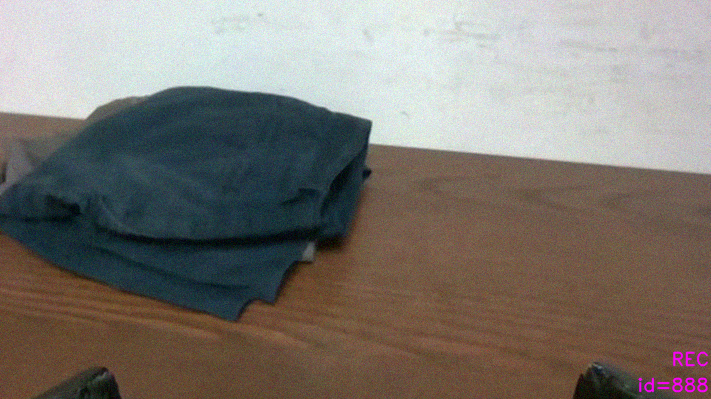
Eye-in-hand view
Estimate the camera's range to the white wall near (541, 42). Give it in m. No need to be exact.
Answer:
0.55
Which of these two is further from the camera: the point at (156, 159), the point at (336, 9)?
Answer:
point at (336, 9)
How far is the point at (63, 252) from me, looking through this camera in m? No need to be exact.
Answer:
0.37
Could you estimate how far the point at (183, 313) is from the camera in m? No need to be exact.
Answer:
0.34
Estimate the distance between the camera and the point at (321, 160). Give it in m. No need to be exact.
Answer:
0.44
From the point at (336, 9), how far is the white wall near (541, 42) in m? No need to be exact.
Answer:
0.23
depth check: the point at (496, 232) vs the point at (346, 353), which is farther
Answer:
point at (496, 232)
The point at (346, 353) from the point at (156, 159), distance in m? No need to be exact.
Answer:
0.25
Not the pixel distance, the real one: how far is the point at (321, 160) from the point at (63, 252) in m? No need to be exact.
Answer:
0.22
